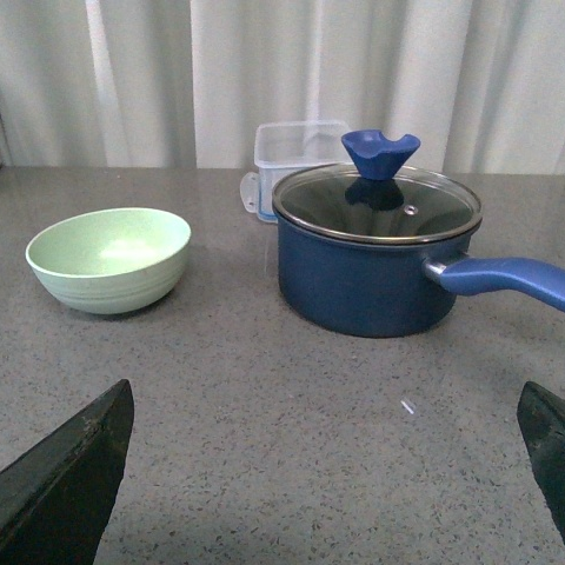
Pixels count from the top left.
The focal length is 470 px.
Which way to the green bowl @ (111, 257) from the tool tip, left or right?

Left.

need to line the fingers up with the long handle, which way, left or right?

Right.

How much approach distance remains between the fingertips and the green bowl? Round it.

33 centimetres.

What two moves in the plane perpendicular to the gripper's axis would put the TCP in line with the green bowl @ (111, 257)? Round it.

17 centimetres left, then 13 centimetres down.

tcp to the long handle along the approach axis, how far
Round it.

14 centimetres.

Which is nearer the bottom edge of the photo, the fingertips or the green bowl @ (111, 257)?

The fingertips.

